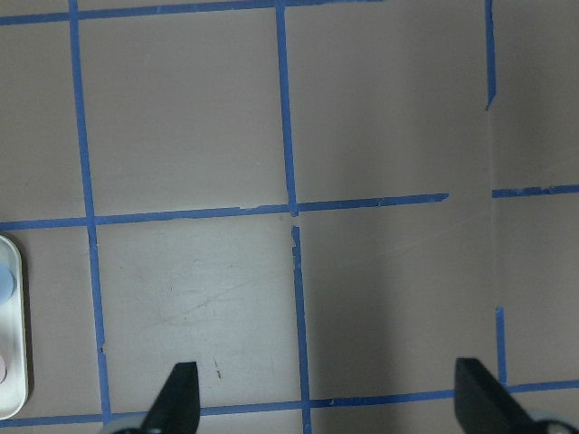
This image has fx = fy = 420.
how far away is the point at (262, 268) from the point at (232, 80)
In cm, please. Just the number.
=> 22.6
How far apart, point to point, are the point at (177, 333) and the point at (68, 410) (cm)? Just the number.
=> 16.5
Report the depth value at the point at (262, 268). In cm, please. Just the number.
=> 50.5
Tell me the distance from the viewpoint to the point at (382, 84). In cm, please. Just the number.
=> 49.7
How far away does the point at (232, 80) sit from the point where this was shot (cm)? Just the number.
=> 49.4
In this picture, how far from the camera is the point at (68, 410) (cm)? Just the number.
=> 51.0
